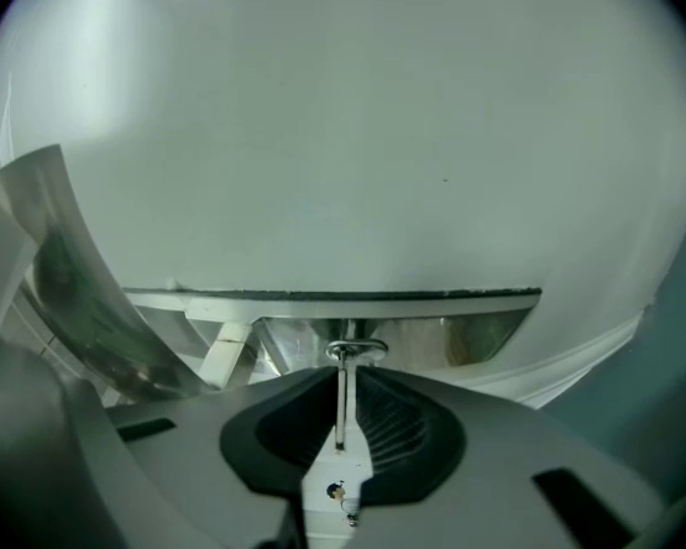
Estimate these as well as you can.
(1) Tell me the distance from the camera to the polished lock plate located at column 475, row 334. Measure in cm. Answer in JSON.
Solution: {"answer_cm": 9.9}
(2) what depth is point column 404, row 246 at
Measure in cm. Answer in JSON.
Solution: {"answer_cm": 7.5}
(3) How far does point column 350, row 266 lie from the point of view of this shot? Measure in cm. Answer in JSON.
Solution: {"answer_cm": 8.2}
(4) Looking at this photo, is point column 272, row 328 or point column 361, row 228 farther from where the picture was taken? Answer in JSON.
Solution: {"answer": "point column 272, row 328"}
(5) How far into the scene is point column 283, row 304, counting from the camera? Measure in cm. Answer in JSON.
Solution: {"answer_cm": 8.8}
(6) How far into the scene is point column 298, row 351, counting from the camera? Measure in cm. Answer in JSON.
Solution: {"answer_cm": 11.9}
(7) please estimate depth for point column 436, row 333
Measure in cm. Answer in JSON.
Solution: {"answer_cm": 11.0}
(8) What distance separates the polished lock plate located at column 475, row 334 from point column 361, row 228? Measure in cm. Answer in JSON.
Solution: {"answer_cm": 9.8}
